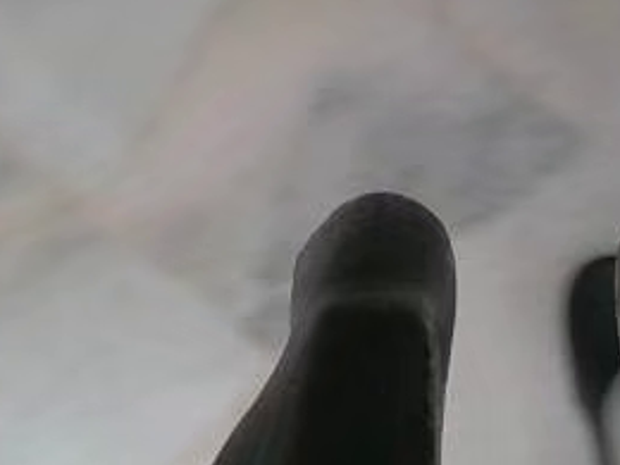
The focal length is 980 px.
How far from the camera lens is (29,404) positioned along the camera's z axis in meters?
0.689

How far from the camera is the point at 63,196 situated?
679mm

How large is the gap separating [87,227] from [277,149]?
0.454ft

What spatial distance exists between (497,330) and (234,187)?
196 mm

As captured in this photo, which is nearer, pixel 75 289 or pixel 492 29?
pixel 492 29

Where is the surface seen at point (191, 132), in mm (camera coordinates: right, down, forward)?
(-76, -66, 660)

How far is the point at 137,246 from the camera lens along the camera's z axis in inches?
26.37

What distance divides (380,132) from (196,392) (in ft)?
0.690

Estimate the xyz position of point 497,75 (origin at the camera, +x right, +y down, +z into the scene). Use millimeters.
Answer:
(121, -102, 619)

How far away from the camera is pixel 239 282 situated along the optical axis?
0.657 metres

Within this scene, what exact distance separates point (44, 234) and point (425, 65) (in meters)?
0.278

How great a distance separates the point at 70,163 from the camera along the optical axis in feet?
2.224

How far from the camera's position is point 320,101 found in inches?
25.30

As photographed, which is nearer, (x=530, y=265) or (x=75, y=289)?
(x=530, y=265)

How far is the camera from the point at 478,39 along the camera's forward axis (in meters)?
0.621

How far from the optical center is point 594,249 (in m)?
0.610

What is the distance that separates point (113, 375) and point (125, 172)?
0.135 m

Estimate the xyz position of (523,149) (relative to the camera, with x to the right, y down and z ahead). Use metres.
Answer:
(0.138, -0.054, 0.617)

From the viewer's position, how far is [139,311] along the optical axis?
2.201 ft

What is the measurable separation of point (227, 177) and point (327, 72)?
96 mm
